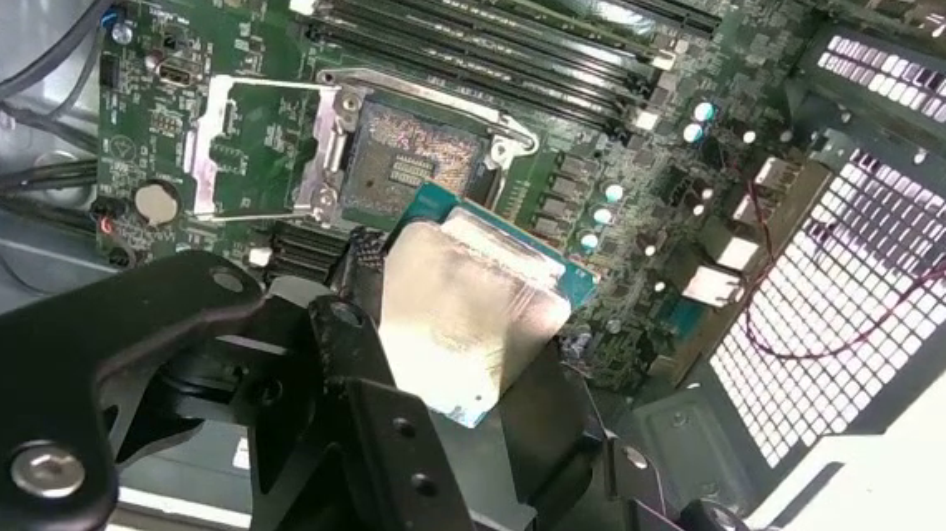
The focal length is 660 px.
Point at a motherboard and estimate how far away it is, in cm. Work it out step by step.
Pixel: (598, 103)
Opposite edges: (99, 150), (781, 182)
Apparent span = sqrt((781 - 99)**2 + (182 - 150)**2) = 683 px
True span ~ 31.0 cm
Distance = focal length * true span / apparent span = 660 * 31.0 / 683 = 30.0 cm
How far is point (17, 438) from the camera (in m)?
0.063
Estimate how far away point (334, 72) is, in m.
0.280
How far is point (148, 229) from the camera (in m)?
0.326
